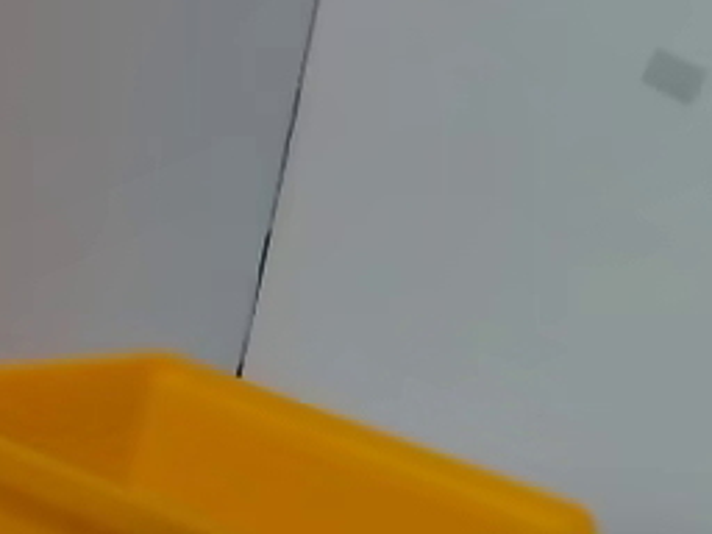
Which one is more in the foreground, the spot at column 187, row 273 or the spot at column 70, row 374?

the spot at column 70, row 374

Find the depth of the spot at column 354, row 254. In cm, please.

about 91.3 cm

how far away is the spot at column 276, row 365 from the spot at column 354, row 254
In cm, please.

about 7.6 cm

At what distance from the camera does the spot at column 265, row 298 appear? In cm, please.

about 92.9 cm

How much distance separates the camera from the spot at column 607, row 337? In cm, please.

about 87.7 cm

